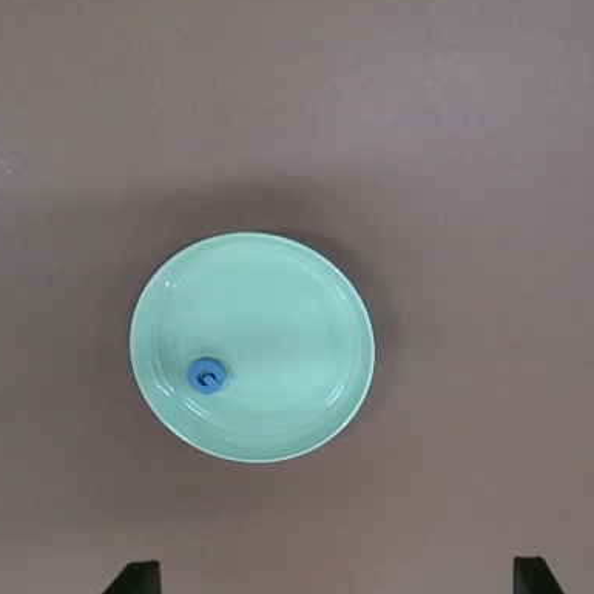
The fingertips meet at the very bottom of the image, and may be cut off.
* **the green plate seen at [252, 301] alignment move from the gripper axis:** 3.5 in left and 2.4 in up
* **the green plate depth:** 19.5 in
